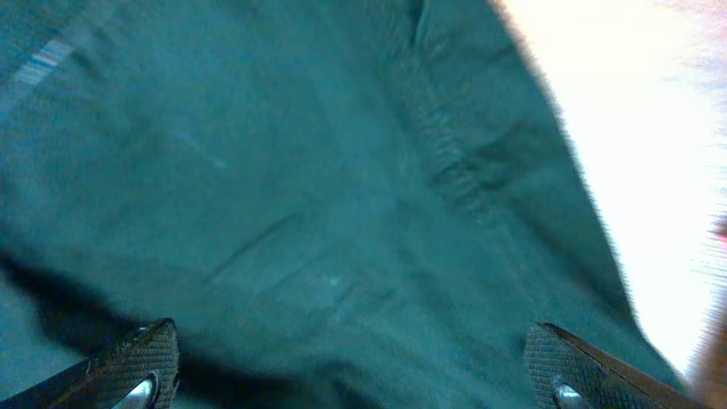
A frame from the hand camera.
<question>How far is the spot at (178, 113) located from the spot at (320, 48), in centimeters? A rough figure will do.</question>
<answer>approximately 7 cm</answer>
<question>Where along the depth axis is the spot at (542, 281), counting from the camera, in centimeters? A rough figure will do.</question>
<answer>approximately 19 cm</answer>
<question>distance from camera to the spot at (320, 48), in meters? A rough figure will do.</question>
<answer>approximately 0.16 m</answer>
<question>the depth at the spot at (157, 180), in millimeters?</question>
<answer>approximately 184 mm</answer>
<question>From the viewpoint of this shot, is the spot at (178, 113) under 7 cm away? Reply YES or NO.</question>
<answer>NO</answer>
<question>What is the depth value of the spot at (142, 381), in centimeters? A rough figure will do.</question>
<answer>approximately 8 cm</answer>
